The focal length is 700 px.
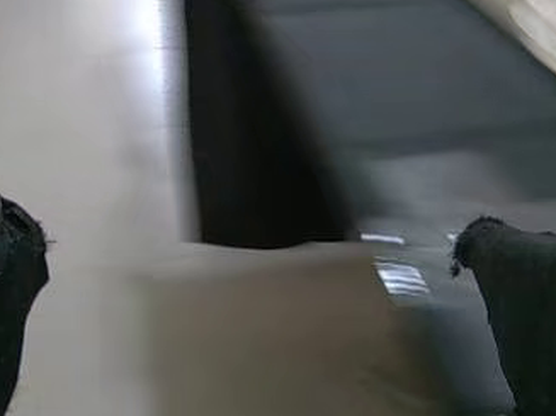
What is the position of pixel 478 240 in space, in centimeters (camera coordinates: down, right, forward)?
(0.5, 3.0, 10.9)

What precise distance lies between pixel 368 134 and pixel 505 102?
3.53 inches

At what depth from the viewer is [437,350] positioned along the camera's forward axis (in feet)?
0.867

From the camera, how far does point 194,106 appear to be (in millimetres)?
988

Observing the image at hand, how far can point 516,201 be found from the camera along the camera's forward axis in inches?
13.48

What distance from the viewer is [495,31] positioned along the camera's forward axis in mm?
508

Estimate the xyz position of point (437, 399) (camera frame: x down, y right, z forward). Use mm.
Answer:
(66, 55, 255)

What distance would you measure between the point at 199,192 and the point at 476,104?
719mm

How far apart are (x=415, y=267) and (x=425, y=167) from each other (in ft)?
0.268

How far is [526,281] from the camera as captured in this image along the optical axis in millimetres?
94

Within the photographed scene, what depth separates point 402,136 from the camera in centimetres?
39.4

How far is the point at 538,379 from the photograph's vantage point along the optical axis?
0.090 meters

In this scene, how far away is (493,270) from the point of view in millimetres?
103

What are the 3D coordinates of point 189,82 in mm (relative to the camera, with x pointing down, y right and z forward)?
(-177, -125, 962)

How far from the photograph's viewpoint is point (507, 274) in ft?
0.325
